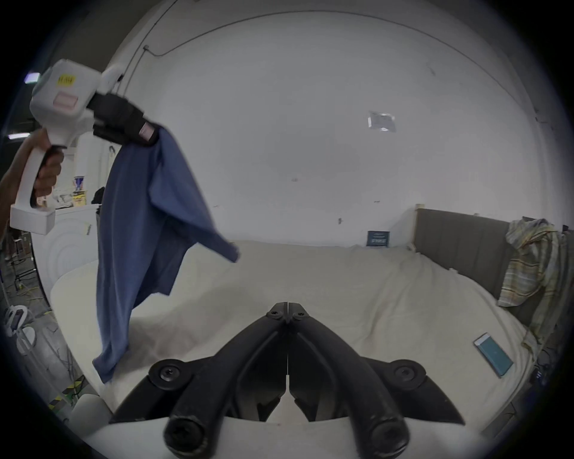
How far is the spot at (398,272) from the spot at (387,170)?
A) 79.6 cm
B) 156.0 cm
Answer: A)
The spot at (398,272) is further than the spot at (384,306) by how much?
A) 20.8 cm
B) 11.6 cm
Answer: A)
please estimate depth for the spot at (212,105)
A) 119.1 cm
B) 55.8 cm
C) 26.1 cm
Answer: A)
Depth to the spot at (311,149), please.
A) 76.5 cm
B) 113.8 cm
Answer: B)
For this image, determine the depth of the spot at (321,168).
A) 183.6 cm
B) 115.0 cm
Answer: B)
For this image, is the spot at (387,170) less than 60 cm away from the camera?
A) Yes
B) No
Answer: B)
